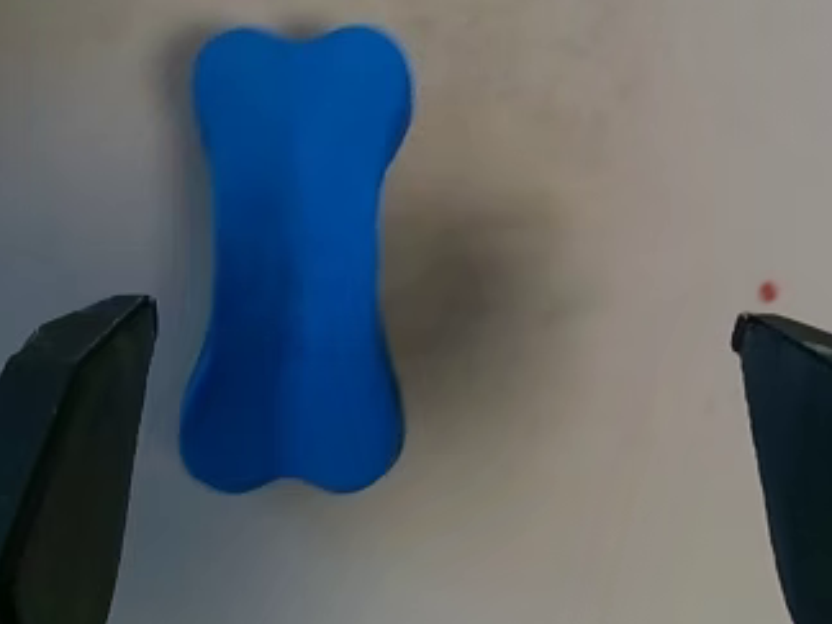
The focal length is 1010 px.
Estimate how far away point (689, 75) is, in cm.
16.4
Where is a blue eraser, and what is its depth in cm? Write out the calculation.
Pixel: (301, 255)
Endpoints: (289, 478), (302, 36)
Span in the image = √((302 - 289)² + (478 - 36)²) = 442 px
Actual span ≈ 6.7 cm
Depth = focal length · actual span / span in the image = 1010 · 6.7 / 442 = 15.3 cm
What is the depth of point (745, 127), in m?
0.163
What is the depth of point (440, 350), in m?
0.162
